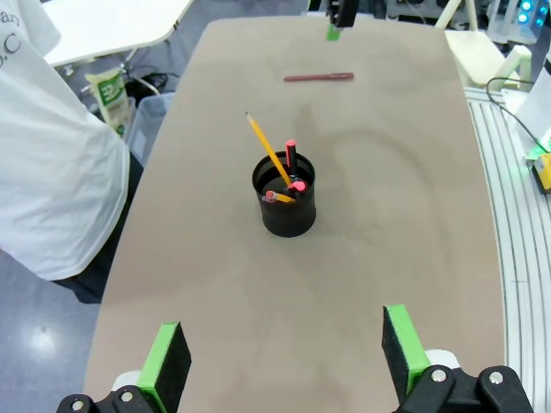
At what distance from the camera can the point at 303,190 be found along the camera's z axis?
44.1 centimetres

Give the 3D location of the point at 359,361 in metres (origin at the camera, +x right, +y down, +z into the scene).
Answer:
(0.109, 0.201, 0.431)

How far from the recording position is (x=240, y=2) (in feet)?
8.626

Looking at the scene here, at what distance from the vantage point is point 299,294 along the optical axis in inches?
19.18

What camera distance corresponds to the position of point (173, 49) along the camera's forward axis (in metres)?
2.392

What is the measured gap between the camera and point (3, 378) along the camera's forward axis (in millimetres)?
1343

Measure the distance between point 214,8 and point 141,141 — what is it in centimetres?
150.0

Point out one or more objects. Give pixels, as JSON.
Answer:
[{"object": "black mesh cup", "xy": [284, 200]}]

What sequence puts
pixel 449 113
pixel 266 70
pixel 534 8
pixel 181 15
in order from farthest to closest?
pixel 534 8, pixel 181 15, pixel 266 70, pixel 449 113

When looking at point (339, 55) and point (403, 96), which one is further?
point (339, 55)

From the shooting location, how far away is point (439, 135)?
60.0 centimetres

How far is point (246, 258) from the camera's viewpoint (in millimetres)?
522

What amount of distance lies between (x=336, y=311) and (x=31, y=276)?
6.002ft

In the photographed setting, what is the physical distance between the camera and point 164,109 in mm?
1919

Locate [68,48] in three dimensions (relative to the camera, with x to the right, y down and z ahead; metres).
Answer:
(-0.652, -0.506, 0.934)

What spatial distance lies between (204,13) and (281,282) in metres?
2.749

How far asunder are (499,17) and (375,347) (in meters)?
2.750

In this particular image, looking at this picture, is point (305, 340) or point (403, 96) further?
point (403, 96)
